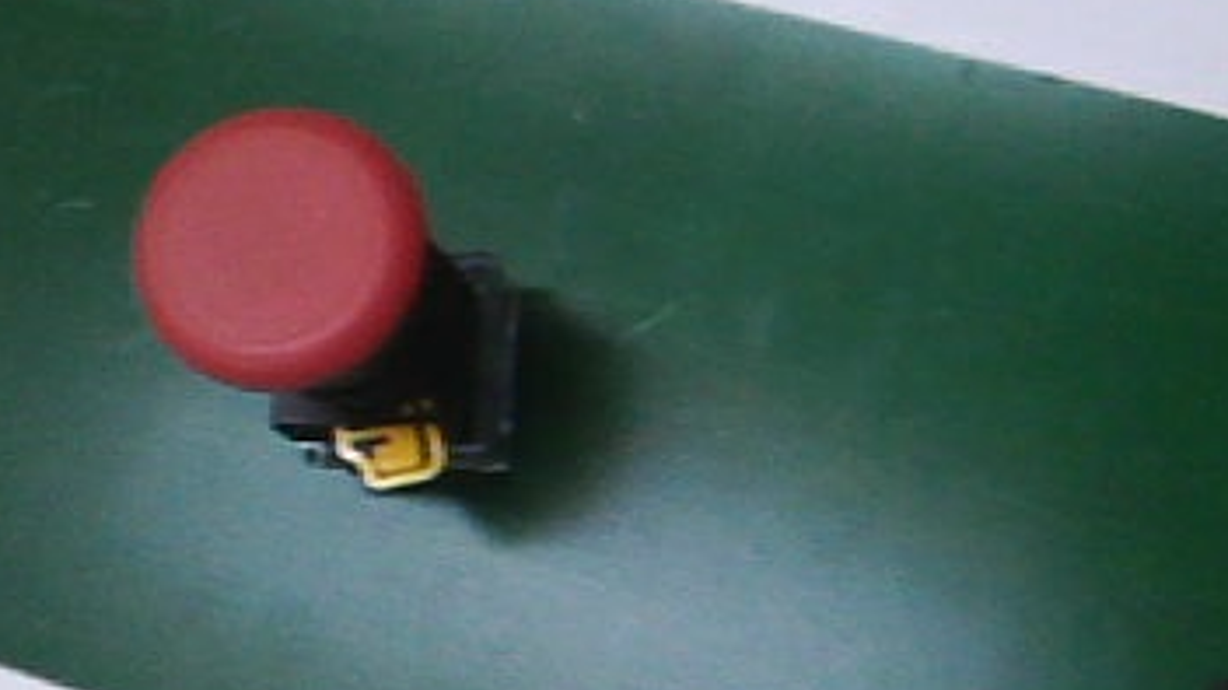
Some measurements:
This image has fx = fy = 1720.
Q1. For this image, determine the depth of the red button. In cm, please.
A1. 21.2

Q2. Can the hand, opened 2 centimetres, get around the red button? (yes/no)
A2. No

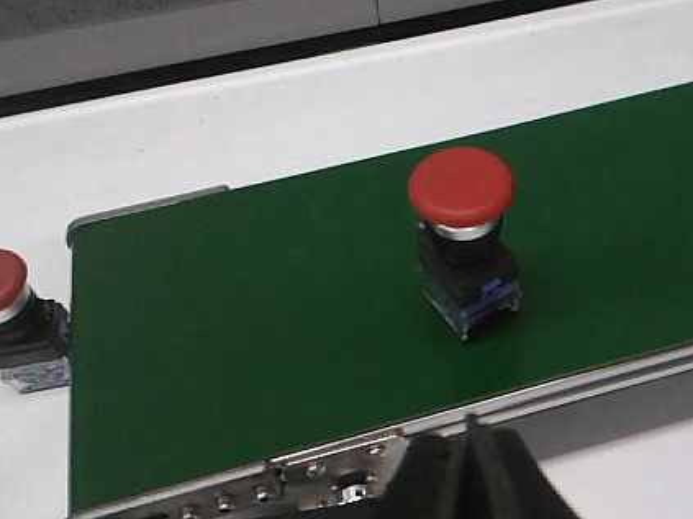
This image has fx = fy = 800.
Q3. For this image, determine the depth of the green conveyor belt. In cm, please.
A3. 35.1

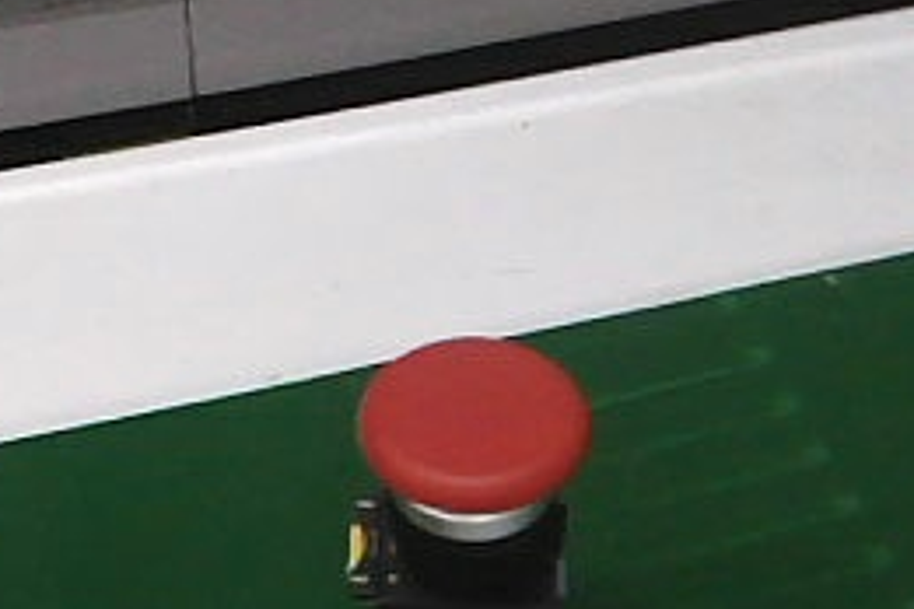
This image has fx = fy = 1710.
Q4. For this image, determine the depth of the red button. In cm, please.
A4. 27.8

